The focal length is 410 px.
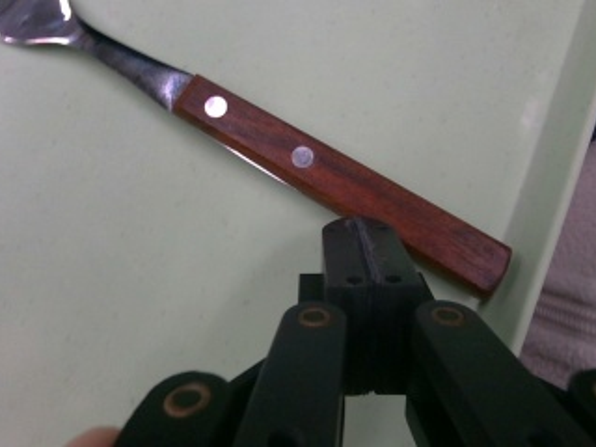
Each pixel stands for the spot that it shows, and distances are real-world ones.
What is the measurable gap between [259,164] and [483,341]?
0.087 m

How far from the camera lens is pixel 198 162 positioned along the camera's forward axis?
13.4 cm

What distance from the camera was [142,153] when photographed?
0.441ft

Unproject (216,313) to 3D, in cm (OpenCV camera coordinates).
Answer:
(-2.4, 2.8, 12.5)

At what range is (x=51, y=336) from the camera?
0.124 metres

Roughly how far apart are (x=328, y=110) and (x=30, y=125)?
0.318 ft

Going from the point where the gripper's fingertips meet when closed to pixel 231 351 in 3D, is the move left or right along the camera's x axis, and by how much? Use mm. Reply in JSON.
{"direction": "left", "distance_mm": 35}

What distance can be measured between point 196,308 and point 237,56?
3.32 inches

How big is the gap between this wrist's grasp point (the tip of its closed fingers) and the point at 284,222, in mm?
28

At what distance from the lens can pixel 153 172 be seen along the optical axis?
13.3cm

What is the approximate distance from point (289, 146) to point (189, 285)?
0.173 ft

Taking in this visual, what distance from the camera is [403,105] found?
0.136m

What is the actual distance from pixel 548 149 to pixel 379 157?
0.185 ft

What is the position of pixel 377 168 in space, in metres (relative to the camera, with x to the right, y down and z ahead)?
(0.026, -0.018, 0.133)

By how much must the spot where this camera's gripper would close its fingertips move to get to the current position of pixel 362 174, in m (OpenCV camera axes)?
(0.001, -0.021, -0.006)

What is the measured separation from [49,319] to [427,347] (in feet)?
0.374

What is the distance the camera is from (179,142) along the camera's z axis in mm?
135

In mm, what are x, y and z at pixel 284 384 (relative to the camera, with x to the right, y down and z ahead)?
(-2, 21, 53)

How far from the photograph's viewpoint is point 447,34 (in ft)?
0.460

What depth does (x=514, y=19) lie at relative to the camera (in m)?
0.141

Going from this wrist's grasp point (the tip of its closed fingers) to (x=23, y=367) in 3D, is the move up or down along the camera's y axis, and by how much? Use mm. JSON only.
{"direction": "down", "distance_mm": 34}

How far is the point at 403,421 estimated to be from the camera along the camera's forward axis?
3.96 inches
